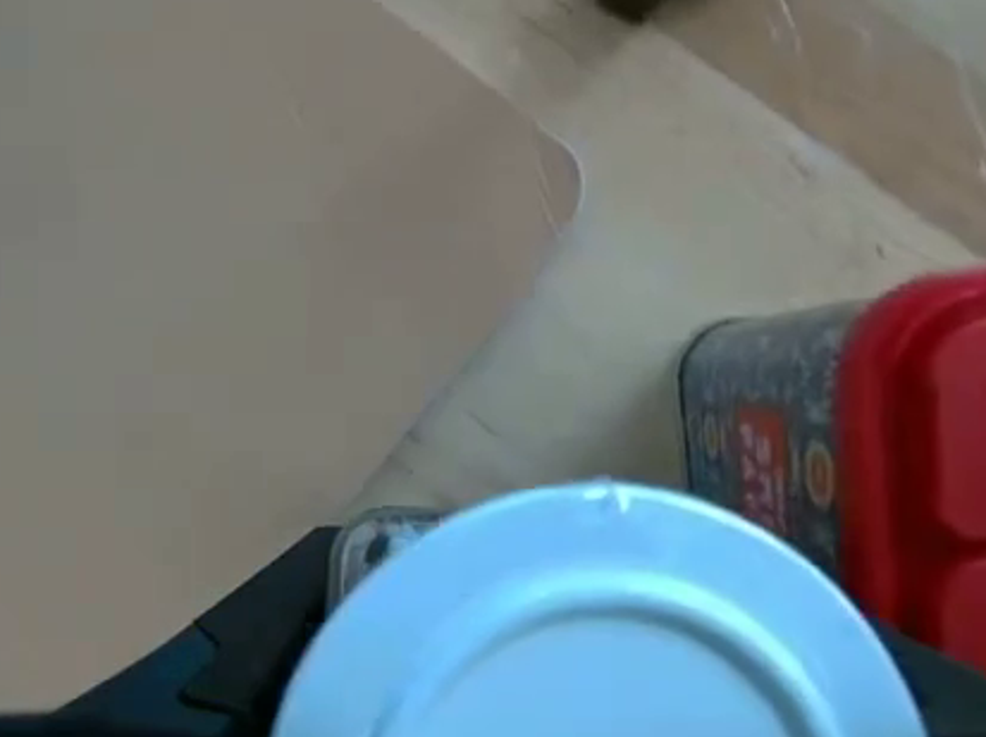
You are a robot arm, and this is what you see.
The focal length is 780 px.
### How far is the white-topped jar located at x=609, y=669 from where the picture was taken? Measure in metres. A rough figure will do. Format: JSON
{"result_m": 0.05}

